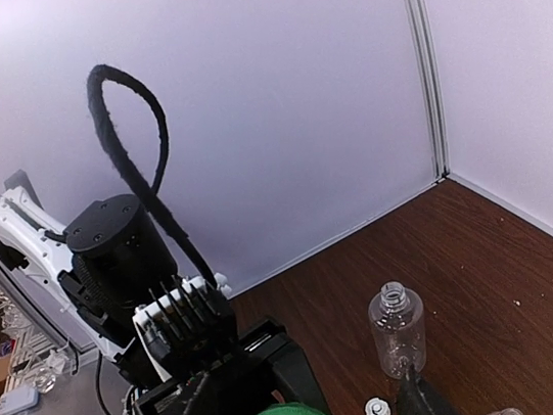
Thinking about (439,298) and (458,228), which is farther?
(458,228)

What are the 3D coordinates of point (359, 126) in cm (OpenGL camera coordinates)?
(17.2, 17.1, -70.1)

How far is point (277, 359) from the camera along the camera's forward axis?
17.1cm

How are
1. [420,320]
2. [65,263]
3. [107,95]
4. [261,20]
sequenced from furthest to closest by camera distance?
[261,20]
[107,95]
[420,320]
[65,263]

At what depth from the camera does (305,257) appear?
29.99 inches

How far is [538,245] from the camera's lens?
0.510m

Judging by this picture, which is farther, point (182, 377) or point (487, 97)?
point (487, 97)

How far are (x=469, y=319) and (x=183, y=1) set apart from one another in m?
0.686

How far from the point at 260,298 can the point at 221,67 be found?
436mm

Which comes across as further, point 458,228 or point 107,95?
point 458,228

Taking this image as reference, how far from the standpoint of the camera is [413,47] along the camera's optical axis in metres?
0.667

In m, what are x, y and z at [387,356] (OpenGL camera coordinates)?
(0.144, -0.196, -0.410)

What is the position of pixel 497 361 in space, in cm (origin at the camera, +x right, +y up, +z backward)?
(31.0, -22.1, -38.9)

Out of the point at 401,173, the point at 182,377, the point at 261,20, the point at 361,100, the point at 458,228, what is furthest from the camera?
the point at 401,173

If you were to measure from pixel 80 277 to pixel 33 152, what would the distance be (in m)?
0.441

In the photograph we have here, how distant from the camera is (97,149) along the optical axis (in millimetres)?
537

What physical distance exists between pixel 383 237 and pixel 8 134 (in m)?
0.741

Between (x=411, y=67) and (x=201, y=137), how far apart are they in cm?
47.6

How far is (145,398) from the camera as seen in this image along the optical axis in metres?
0.160

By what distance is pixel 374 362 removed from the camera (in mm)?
473

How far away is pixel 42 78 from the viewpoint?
1.484ft

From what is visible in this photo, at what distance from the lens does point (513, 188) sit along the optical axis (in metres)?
0.607

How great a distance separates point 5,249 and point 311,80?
0.578 m
